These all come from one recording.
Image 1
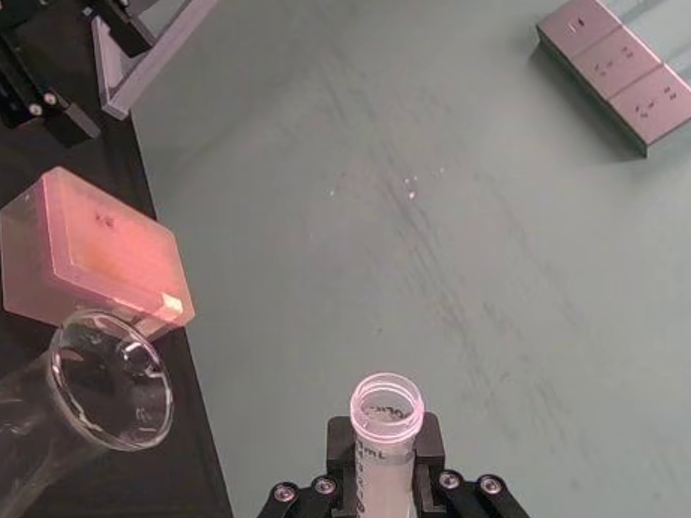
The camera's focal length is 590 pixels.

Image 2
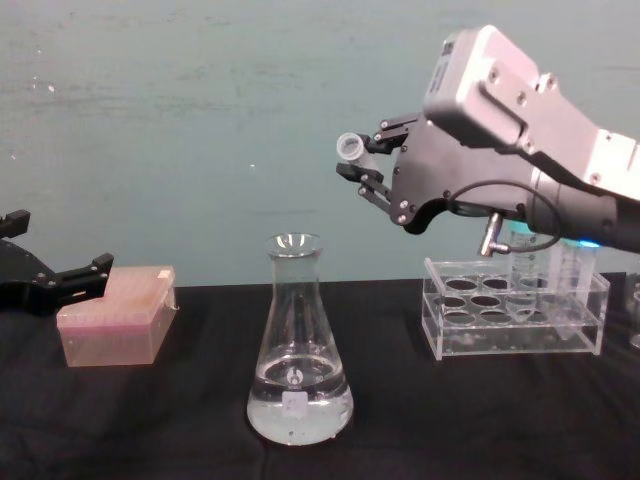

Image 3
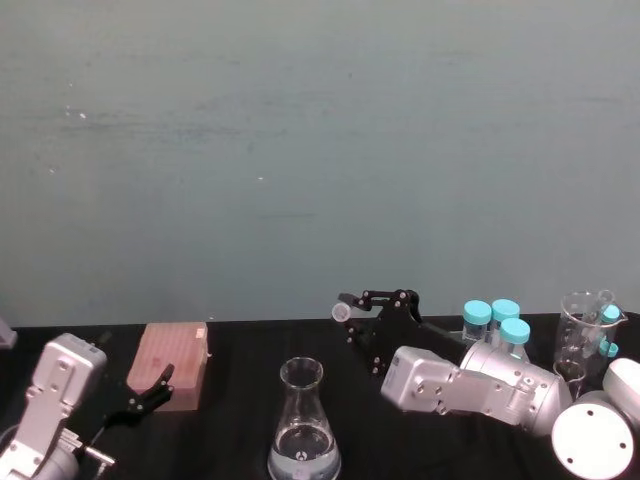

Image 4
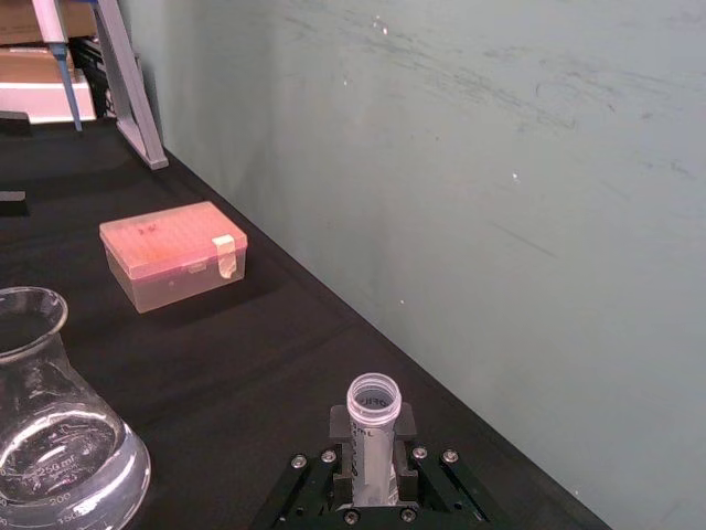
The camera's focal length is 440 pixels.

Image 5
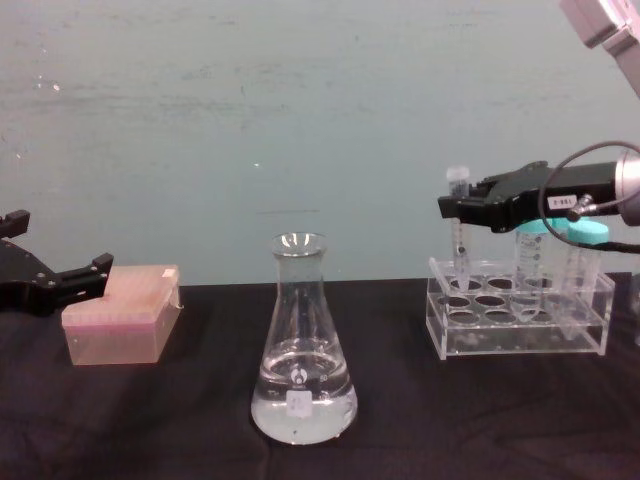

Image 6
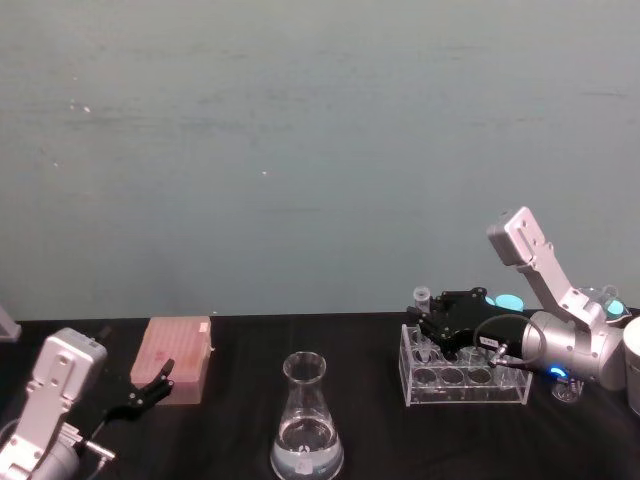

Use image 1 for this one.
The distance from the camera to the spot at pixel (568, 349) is 71.9 centimeters.
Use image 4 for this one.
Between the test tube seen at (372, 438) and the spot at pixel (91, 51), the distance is 180.6 centimeters.
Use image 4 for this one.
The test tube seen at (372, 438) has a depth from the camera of 14.4 centimeters.
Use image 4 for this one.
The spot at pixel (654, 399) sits 61.3 centimeters from the camera.
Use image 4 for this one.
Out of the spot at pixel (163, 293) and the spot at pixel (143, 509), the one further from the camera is the spot at pixel (163, 293).
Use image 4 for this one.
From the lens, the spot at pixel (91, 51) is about 148.6 centimeters away.
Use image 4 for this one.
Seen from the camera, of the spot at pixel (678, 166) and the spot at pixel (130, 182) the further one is the spot at pixel (130, 182).
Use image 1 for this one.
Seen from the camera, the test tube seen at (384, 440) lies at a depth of 14.4 centimeters.
